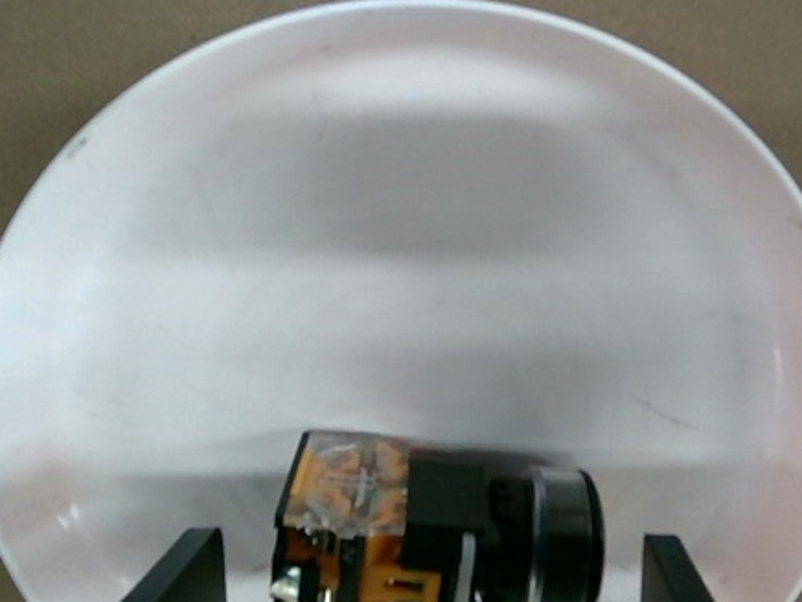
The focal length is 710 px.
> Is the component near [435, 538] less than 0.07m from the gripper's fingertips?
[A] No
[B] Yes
B
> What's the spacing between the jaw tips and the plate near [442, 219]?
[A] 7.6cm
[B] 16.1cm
A
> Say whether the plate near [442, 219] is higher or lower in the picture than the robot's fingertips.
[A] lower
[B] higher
B
